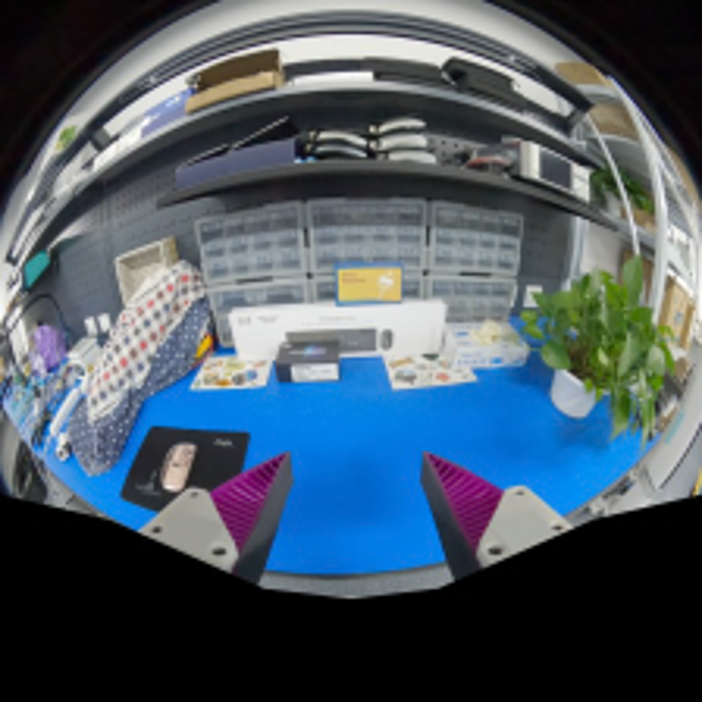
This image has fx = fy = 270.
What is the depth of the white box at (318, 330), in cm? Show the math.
Actual size ≈ 53.5 cm
Edges: (233, 333), (443, 327)
Apparent size = sqrt((443 - 233)^2 + (333 - 327)^2) = 210 px
Depth = focal length * actual size / apparent size = 270 * 53.5 / 210 = 68.8 cm
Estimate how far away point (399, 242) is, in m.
0.62
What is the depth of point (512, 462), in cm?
39.4
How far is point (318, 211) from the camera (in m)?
0.57
